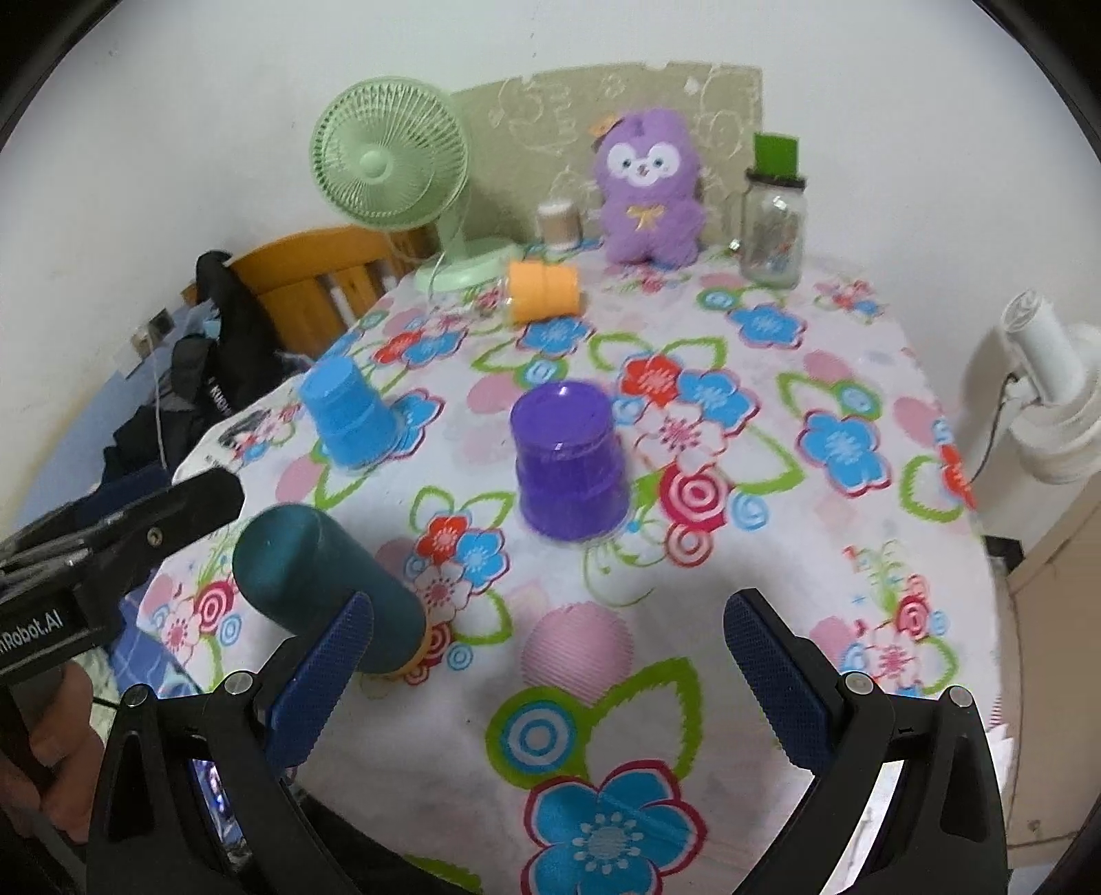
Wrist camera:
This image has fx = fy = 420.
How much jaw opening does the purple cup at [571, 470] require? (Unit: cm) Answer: 6 cm
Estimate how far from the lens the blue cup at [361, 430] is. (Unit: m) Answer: 0.31 m
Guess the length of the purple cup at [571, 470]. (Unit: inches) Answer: 4 in
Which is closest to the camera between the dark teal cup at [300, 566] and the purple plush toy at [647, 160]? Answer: The dark teal cup
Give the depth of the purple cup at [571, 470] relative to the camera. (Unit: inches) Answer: 8 in
